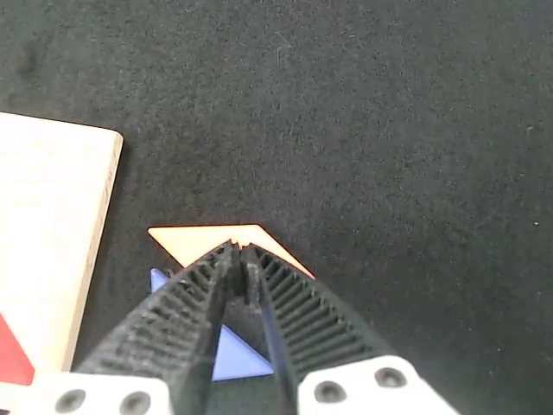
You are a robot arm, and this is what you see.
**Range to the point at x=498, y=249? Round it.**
0.18m

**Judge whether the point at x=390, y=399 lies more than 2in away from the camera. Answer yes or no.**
yes

